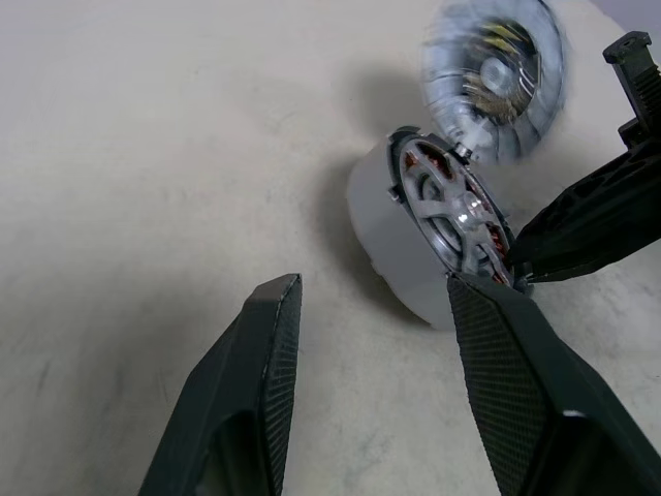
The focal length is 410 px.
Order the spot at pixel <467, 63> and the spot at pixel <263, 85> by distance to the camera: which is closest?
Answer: spot at pixel <467, 63>
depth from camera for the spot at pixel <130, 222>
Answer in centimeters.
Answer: 16.2
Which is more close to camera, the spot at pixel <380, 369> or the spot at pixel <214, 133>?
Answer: spot at pixel <380, 369>
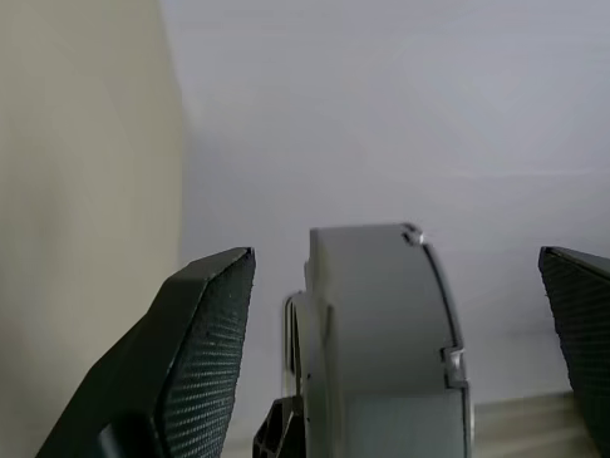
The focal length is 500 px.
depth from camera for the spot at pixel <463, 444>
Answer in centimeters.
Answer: 8.8
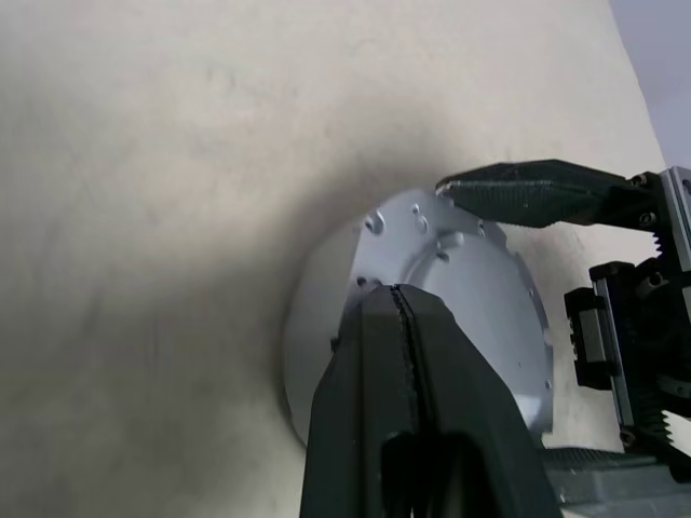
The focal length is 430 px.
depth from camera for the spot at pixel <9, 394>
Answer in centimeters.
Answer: 8.2
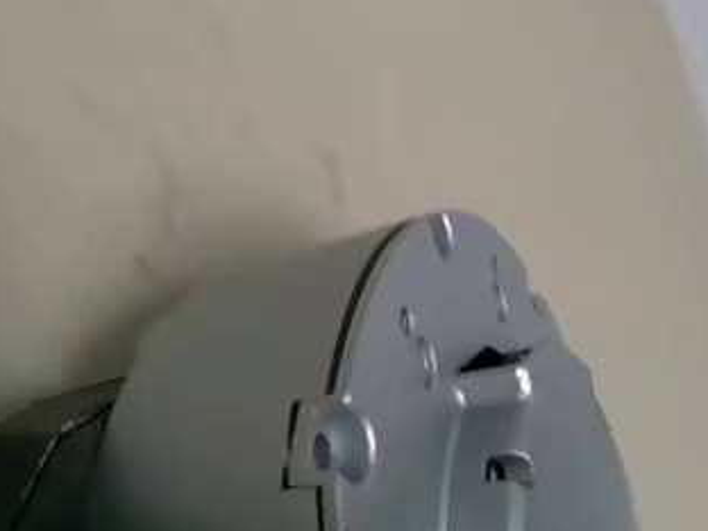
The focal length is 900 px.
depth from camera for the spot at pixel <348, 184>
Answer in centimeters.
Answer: 16.1
